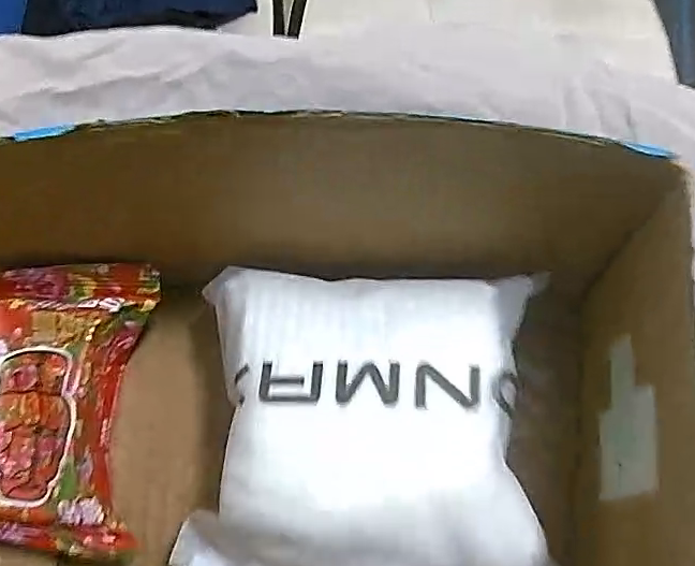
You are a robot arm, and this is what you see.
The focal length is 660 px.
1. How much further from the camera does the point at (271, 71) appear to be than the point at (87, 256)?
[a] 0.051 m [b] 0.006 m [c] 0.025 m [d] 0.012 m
[a] 0.051 m
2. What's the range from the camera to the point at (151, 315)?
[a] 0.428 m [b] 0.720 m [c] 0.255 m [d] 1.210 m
[c] 0.255 m
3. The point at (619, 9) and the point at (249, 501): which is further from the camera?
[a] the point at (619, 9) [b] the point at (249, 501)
[a] the point at (619, 9)
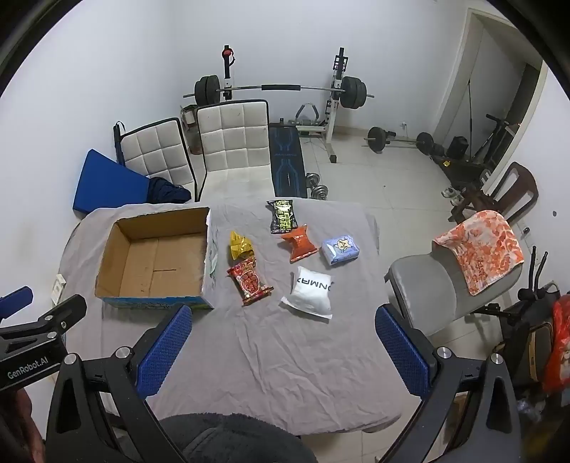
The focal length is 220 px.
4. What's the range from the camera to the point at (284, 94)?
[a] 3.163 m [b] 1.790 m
[b] 1.790 m
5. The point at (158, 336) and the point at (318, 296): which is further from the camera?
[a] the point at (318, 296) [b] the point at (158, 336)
[a] the point at (318, 296)
